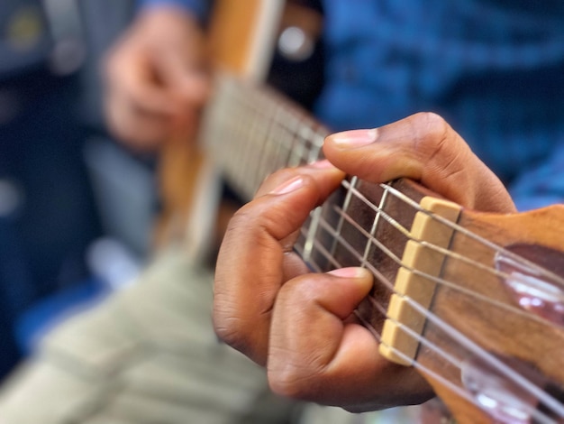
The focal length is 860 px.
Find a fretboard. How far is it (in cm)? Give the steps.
Location: (299, 141)
Edge pixels: (214, 97), (400, 260)
Size in pixels = sqrt((400 - 214)^2 + (260 - 97)^2) = 247 px
Actual size ≈ 14.0 cm
Depth = focal length * actual size / size in pixels = 860 * 14.0 / 247 = 48.7 cm
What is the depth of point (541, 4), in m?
0.606
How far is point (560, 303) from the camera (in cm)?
34.4
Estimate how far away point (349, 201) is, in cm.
42.7
